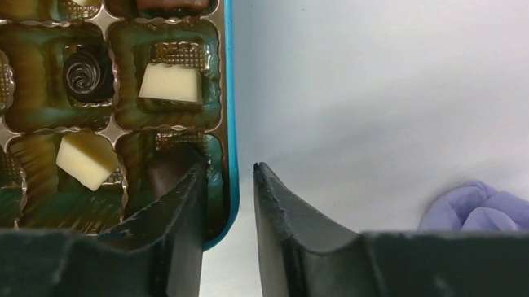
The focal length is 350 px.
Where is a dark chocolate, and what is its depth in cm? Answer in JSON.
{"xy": [173, 161], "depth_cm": 16.3}
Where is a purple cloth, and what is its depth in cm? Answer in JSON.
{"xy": [473, 207], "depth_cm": 18.2}
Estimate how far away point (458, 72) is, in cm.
18.6
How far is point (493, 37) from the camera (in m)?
0.18
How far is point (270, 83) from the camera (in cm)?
18.5
